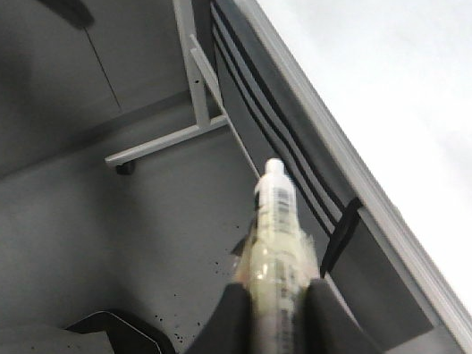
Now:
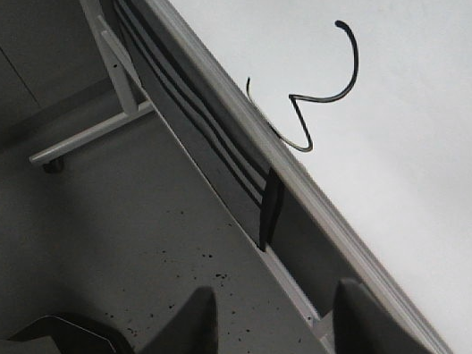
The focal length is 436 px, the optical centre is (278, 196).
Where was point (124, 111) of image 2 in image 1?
[197, 123]
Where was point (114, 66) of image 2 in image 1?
[196, 81]
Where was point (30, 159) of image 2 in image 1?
[106, 160]
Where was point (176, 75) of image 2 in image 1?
[264, 100]
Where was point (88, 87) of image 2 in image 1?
[167, 98]
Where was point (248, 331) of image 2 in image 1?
hidden
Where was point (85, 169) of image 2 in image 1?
[153, 174]
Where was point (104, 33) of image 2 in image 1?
[193, 51]
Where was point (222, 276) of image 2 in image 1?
hidden
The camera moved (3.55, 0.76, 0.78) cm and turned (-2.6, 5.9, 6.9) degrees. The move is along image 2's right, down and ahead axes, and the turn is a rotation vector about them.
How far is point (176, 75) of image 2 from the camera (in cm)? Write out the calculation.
Match in image 1: (264, 100)
Lens distortion: small
Without the rotation = (264, 100) rotated by (2.6, -5.9, -6.9) degrees = (205, 83)
Parallax in x = 205 - 176 = 29 px
Pixels from centre = 205 - 278 = -73 px
Depth = (focal length × move right - pixels from centre × move ahead) / parallax = (436 × 3.55 - (-73) × 0.78) / 29 = (1547.8 - (-56.94)) / 29 = 1604.74 / 29 = 55.3 cm
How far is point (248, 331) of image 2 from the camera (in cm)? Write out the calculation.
Match in image 1: hidden, so can't triangulate
Depth ≈ 106.1 cm
